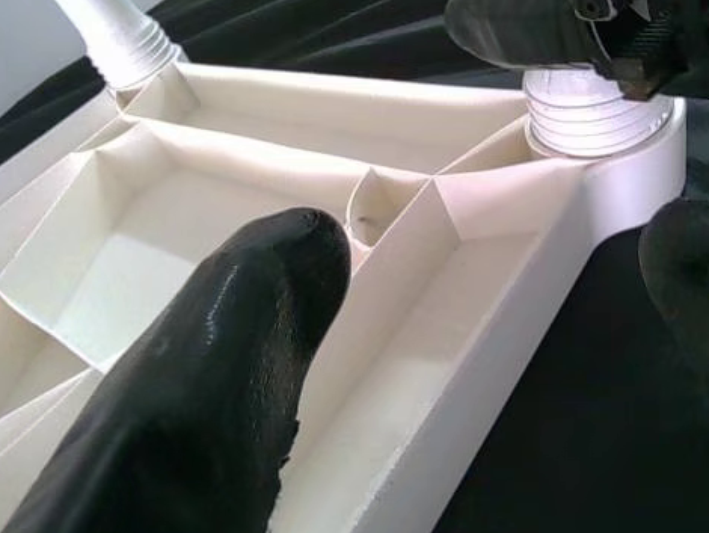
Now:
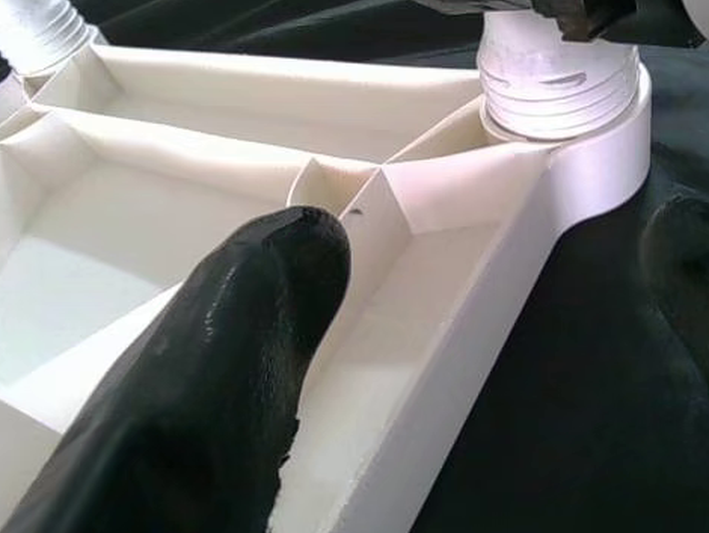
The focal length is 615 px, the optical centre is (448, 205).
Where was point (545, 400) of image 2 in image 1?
[575, 392]
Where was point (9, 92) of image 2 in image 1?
[104, 104]
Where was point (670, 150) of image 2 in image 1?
[703, 164]
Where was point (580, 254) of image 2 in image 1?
[613, 263]
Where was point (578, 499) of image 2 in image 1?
[602, 480]
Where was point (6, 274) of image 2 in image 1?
[99, 265]
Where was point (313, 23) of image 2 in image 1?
[372, 44]
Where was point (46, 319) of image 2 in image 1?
[133, 305]
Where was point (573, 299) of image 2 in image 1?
[606, 303]
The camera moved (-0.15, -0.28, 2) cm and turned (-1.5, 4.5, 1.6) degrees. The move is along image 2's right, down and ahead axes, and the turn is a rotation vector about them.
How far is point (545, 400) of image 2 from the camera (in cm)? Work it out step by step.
In image 1: (575, 392)
Lens distortion: small
With the camera's turn undone = (575, 392) rotated by (1.5, -4.5, -1.6) degrees = (529, 369)
Shift in y = 369 − 400 = -31 px
Pixels from centre = 369 − 205 = 164 px
Depth = (focal length × move down − pixels from centre × move ahead) / shift = (615 × (-0.28) − 164 × 2) / (-31) = (-172.2 − 328) / (-31) = -500.2 / (-31) = 16.1 cm
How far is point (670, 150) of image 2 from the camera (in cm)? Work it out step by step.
In image 1: (703, 164)
Lens distortion: small
With the camera's turn undone = (703, 164) rotated by (1.5, -4.5, -1.6) degrees = (647, 143)
Shift in x = 647 − 670 = -23 px
Pixels from centre = 647 − 448 = 199 px
Depth = (focal length × move right − pixels from centre × move ahead) / shift = (615 × (-0.15) − 199 × 2) / (-23) = (-92.25 − 398) / (-23) = -490.25 / (-23) = 21.3 cm
